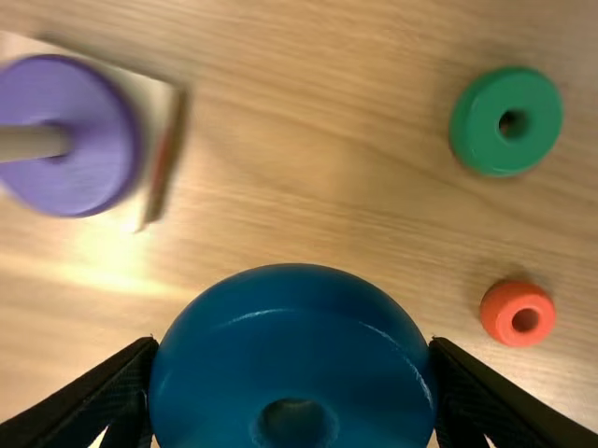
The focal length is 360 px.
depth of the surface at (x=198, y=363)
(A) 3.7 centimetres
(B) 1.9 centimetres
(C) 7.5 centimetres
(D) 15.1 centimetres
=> C
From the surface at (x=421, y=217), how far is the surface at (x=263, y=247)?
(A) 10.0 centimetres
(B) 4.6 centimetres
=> A
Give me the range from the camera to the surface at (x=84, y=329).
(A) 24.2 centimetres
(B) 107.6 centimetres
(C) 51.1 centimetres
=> A
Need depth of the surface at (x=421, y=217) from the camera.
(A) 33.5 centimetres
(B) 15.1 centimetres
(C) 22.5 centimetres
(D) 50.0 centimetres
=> C
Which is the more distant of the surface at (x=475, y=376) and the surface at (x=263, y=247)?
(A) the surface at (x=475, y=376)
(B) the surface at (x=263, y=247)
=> B
